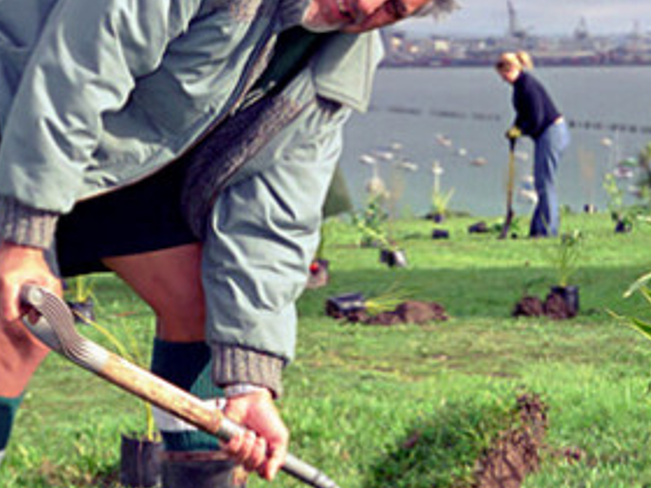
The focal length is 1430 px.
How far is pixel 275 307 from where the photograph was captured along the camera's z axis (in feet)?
10.8

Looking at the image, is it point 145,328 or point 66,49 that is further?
point 145,328

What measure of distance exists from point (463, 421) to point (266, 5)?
5.30 ft

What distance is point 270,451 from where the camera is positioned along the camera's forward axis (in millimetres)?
3230

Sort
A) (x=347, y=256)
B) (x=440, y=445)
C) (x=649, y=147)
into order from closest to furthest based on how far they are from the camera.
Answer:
(x=440, y=445) → (x=347, y=256) → (x=649, y=147)

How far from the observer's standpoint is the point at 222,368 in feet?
10.8

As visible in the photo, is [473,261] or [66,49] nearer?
[66,49]

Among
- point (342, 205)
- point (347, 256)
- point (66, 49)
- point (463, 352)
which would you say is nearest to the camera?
point (66, 49)

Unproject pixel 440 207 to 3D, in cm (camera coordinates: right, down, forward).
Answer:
(144, -45, 1781)

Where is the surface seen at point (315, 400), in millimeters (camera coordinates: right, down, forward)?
(-43, 677, 6253)

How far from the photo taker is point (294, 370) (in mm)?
7183

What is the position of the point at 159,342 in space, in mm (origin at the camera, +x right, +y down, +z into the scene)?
(-411, 243, 3590)

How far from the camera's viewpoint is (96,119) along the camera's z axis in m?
2.86

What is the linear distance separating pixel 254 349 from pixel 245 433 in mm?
223

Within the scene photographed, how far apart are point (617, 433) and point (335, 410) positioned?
119 cm

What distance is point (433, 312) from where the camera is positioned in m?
9.03

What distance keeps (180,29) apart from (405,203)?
1870 cm

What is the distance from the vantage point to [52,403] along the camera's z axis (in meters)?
6.64

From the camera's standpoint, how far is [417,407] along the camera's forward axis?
5912mm

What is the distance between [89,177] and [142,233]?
13.1 inches

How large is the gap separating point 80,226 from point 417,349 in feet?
15.7

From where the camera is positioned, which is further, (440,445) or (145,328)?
(145,328)

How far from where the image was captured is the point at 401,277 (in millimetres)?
11193
